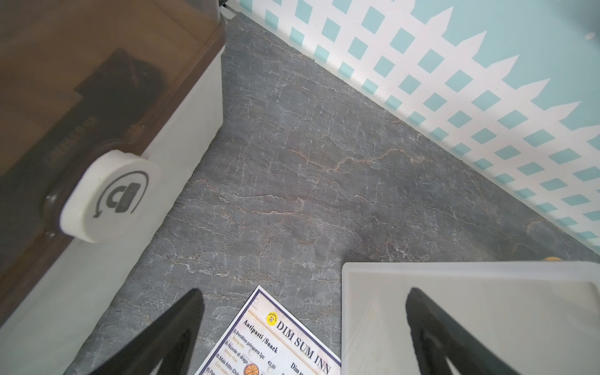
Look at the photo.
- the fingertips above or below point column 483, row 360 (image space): Above
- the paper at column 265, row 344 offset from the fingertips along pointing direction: 6.9 centimetres
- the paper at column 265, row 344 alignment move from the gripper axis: Left by 4.1 centimetres, then down by 16.8 centimetres
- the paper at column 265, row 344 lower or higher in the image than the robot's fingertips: Lower
